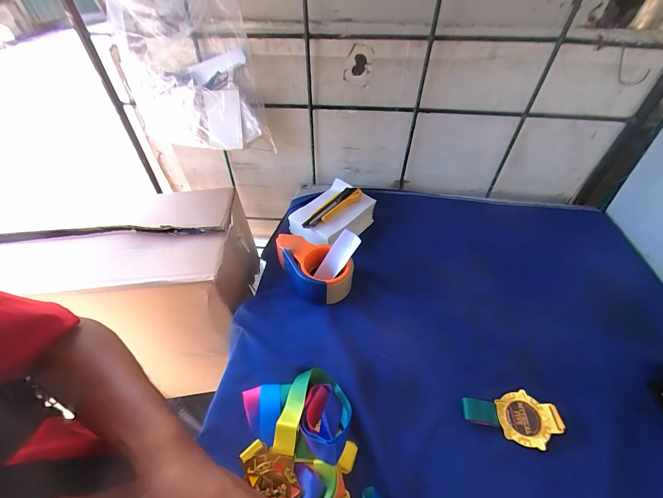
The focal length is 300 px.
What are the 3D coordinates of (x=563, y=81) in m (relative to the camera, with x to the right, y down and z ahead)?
(0.406, -0.292, 0.519)

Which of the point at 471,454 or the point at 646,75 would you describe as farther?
the point at 646,75

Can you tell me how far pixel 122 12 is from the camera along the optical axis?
0.453 m

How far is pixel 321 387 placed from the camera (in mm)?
381

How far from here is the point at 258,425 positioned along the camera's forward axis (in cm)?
35.9

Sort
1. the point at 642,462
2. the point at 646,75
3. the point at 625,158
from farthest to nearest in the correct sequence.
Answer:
the point at 625,158
the point at 646,75
the point at 642,462

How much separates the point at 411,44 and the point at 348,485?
65.7cm

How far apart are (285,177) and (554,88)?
0.572m

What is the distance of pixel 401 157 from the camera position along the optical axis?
26.04 inches

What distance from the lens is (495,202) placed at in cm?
66.3

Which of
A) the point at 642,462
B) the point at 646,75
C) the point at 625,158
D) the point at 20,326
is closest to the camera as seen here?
the point at 20,326

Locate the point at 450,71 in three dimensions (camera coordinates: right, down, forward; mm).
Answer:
(219, -327, 547)

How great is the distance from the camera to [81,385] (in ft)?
0.939

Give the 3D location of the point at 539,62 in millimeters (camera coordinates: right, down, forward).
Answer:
(353, -318, 506)

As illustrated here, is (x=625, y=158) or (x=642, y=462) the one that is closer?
(x=642, y=462)

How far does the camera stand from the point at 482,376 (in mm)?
409

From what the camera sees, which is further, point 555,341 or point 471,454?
point 555,341

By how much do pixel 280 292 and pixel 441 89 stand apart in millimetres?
484

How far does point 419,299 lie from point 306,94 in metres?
0.457

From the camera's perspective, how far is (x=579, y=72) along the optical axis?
0.508 meters

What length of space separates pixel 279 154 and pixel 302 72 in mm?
196

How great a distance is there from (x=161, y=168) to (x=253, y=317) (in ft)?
1.738

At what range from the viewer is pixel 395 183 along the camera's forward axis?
72.4 centimetres
